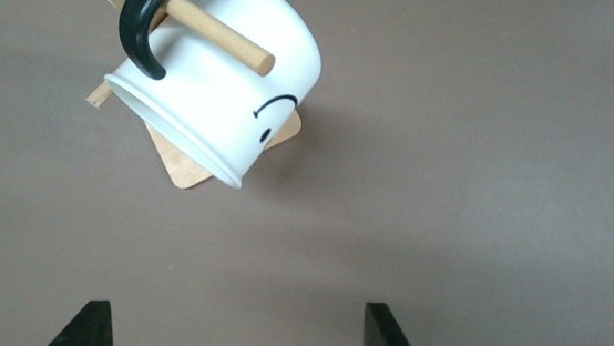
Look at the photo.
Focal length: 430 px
What is the lateral distance, with direction, from the gripper tips to the cup seen at (218, 111)?
Just about 1.2 centimeters to the left.
Would moving the gripper 2.1 centimeters in its pointing direction leave it still before the cup seen at (218, 111)?
yes
quick one: wrist camera frame, up or down for the fingers to point at the cup seen at (218, 111)
It has to go up to point at the cup seen at (218, 111).
